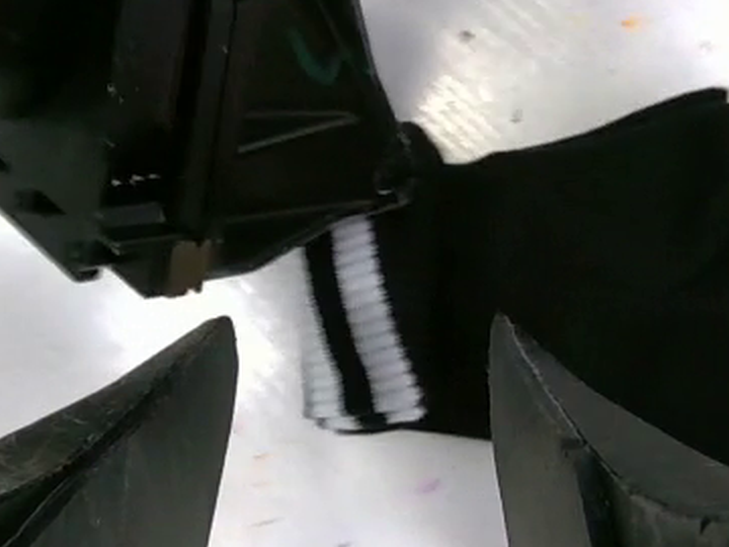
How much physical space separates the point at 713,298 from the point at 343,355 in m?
0.095

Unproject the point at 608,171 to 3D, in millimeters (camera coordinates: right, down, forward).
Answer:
(62, -26, 200)

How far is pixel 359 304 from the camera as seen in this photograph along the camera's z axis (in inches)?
7.86

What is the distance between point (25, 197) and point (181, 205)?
0.030m

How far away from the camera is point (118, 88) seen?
10.3 centimetres

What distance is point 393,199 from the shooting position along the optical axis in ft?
0.642

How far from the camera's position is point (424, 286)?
0.669 ft

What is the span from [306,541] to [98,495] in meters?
0.147

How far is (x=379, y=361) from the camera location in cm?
20.0

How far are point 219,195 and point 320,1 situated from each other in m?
0.047

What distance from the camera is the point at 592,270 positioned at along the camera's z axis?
20.0 cm

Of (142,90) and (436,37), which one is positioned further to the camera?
(436,37)

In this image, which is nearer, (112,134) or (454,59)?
(112,134)

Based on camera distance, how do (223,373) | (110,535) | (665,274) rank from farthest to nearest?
(665,274), (223,373), (110,535)

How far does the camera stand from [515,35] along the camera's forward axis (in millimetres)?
214

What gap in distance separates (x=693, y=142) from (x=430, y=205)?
6.8 centimetres

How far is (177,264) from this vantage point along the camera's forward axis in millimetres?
115

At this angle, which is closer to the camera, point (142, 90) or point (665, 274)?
point (142, 90)

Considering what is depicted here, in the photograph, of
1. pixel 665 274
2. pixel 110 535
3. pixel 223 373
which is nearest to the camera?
pixel 110 535

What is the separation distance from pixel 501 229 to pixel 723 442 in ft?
0.259

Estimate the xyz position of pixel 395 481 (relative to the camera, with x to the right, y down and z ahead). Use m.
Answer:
(0.009, 0.056, 0.217)

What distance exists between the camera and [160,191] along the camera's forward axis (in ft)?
0.377

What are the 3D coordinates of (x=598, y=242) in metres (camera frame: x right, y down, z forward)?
(0.059, -0.008, 0.199)
